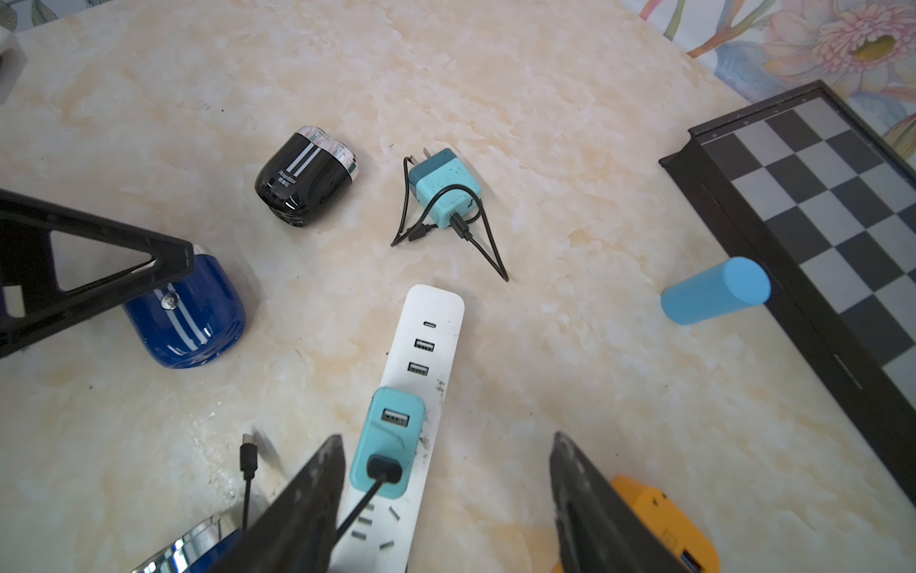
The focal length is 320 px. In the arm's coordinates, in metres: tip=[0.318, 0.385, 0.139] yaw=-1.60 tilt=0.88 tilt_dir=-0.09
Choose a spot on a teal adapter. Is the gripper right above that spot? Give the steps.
Teal adapter: at (389, 438)
Where the gripper would land: (435, 442)
Error right in the image ≈ -0.023 m
Error up in the image ≈ 0.003 m
Image right, in the arm's axes = (cos(yaw), sin(yaw)) = (cos(-1.60), sin(-1.60)) = (-0.029, -1.000)
Image up, in the arm's axes = (-sin(yaw), cos(yaw)) = (1.000, -0.029)
Move = error right · image right + error up · image up = -0.023 · (-0.029, -1.000) + 0.003 · (1.000, -0.029) = (0.004, 0.023) m
New position = tip + move = (0.318, 0.385) + (0.004, 0.023) = (0.322, 0.408) m
Length of the move = √(0.004² + 0.023²) = 0.023 m
Lined up (within 0.02 m)? 0.023 ≥ 0.02, so no
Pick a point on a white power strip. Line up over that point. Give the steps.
White power strip: at (373, 547)
Where the gripper would land: (435, 442)
Error right in the image ≈ -0.034 m
Error up in the image ≈ -0.052 m
Image right, in the arm's axes = (cos(yaw), sin(yaw)) = (cos(-1.60), sin(-1.60)) = (-0.029, -1.000)
Image up, in the arm's axes = (-sin(yaw), cos(yaw)) = (1.000, -0.029)
Move = error right · image right + error up · image up = -0.034 · (-0.029, -1.000) + (-0.052) · (1.000, -0.029) = (-0.051, 0.036) m
New position = tip + move = (0.318, 0.385) + (-0.051, 0.036) = (0.267, 0.421) m
Length of the move = √((-0.051)² + 0.036²) = 0.062 m
Lined up before moving (within 0.02 m)? 0.062 ≥ 0.02, so no
